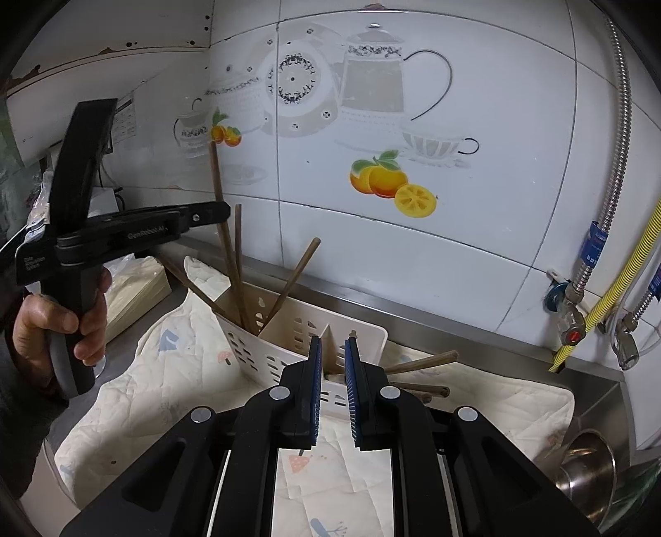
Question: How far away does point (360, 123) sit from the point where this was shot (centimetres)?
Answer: 22.9

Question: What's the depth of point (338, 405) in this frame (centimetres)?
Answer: 28.3

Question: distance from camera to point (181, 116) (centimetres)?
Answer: 30.7

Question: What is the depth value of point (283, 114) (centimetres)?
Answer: 25.3

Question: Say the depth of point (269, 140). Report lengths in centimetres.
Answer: 28.1

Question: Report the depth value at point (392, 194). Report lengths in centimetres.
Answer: 26.1

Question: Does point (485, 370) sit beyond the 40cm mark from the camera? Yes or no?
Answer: no

